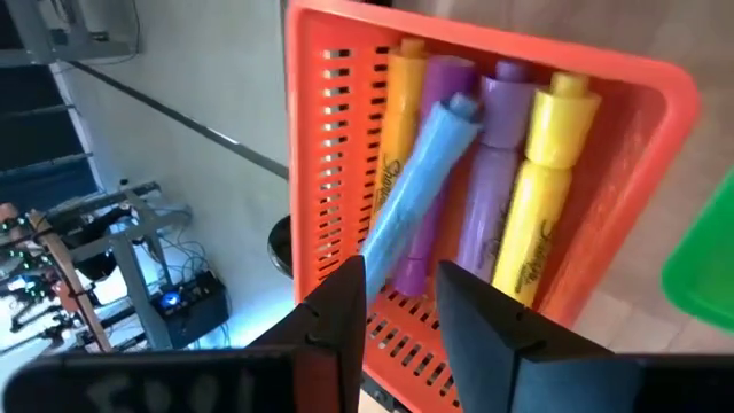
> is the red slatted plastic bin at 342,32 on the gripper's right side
no
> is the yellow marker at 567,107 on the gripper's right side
yes
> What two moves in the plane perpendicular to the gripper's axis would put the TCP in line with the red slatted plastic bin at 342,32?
20 mm to the left; 70 mm up
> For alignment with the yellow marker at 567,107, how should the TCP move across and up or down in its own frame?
49 mm to the right; 46 mm up
